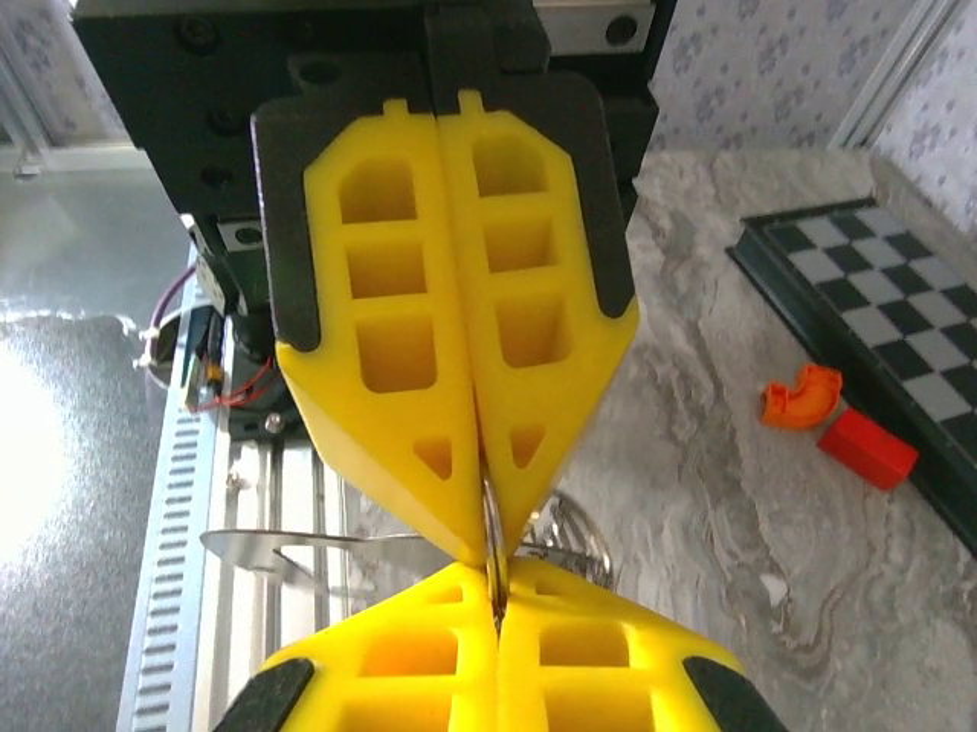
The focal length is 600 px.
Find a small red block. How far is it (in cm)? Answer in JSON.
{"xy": [852, 441], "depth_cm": 46.6}
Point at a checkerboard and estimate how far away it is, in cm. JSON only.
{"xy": [873, 304], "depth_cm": 54.5}
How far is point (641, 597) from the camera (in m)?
0.405
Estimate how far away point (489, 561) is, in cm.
8.0
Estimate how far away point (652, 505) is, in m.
0.447
